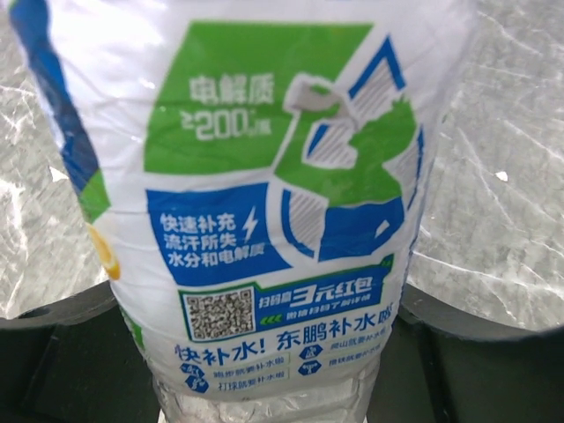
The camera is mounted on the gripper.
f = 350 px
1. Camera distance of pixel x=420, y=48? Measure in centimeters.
Its depth is about 4.5 cm.
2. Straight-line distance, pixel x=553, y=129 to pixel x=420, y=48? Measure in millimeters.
That's roughly 324 mm.
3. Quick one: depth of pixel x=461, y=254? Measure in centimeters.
I'd say 24.7 cm.
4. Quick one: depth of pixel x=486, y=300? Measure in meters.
That's 0.231 m.
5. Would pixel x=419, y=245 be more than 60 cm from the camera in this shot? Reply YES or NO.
NO
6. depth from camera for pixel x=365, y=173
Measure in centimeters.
That's 5.2 cm.
